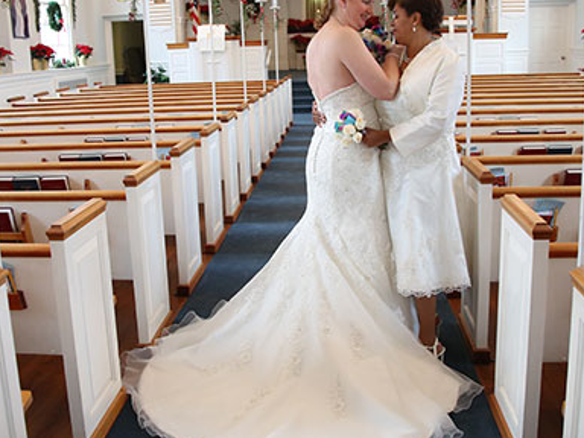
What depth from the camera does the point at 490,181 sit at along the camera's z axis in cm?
306

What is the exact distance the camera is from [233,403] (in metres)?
2.64

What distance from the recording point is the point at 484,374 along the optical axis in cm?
309

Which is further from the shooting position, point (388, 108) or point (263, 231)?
point (263, 231)

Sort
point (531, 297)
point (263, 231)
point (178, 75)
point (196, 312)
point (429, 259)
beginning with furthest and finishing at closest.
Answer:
1. point (178, 75)
2. point (263, 231)
3. point (196, 312)
4. point (429, 259)
5. point (531, 297)

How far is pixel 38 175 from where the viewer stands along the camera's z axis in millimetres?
3824

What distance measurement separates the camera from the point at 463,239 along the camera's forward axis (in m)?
3.40

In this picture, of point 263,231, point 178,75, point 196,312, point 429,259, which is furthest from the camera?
point 178,75

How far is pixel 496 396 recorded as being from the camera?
108 inches

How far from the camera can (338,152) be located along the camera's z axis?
2974 mm

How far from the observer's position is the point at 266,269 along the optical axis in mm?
3143

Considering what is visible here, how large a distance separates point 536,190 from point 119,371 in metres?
2.02

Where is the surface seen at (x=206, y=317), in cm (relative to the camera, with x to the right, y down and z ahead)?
(-48, 54, 371)

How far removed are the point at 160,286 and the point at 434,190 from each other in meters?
1.56

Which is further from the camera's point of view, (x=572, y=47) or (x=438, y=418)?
(x=572, y=47)

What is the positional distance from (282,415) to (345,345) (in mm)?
408

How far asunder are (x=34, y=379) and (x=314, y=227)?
1.49 m

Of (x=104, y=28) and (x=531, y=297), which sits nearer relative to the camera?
(x=531, y=297)

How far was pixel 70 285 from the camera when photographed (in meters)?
2.42

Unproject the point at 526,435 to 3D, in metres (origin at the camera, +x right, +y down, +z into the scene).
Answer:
(0.81, 0.75, 2.39)

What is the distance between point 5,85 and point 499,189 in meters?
9.54

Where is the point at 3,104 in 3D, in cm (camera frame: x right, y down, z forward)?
(-438, -174, 981)

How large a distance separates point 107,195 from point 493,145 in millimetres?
2578
